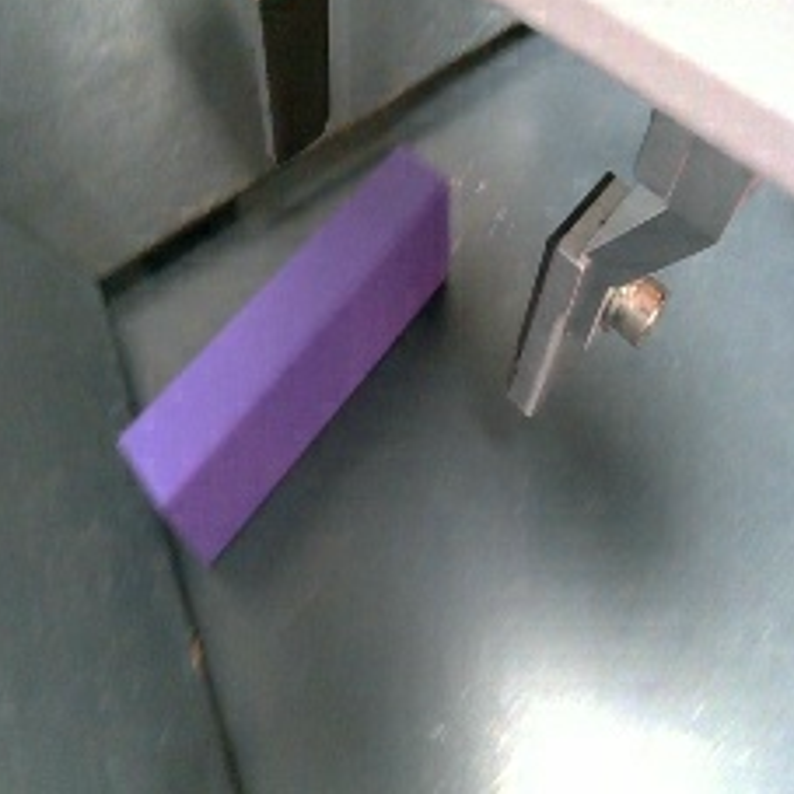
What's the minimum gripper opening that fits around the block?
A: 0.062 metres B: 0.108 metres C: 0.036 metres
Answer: C: 0.036 metres
